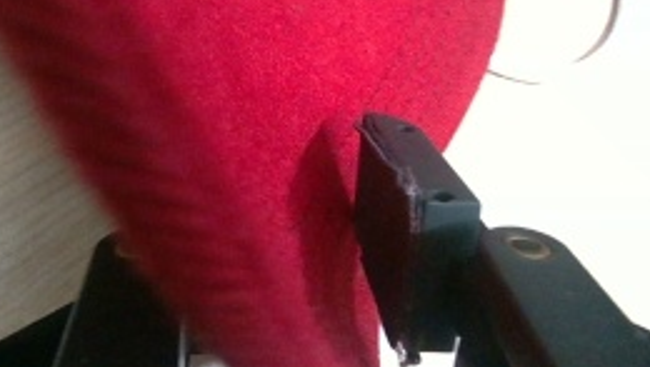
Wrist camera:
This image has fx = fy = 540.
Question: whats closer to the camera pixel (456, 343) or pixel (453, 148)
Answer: pixel (456, 343)

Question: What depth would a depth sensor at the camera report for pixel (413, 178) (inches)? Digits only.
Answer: 3.2

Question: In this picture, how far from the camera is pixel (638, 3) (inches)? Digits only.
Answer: 8.8

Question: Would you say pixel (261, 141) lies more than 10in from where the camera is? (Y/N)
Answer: N

